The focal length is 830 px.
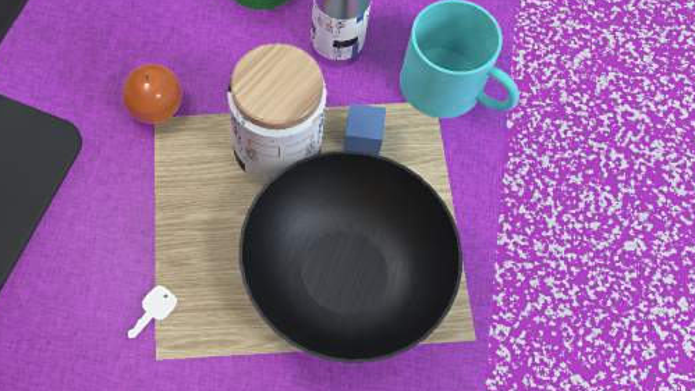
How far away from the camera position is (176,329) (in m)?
0.754

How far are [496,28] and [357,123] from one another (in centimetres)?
15.8

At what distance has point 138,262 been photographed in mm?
777

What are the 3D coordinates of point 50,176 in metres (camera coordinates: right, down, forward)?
(-0.290, -0.019, 0.792)

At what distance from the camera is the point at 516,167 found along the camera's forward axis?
1546 mm

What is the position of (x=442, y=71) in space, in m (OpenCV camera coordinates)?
(0.087, -0.115, 0.780)

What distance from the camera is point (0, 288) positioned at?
751 millimetres

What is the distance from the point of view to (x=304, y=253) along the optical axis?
2.583ft

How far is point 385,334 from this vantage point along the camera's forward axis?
74.7 centimetres

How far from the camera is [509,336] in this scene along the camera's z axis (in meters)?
1.426

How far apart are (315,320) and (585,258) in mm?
849

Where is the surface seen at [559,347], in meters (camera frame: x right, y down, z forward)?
(0.343, 0.247, 1.426)

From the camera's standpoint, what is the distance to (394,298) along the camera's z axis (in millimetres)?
776

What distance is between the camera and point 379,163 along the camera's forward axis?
77.0 centimetres
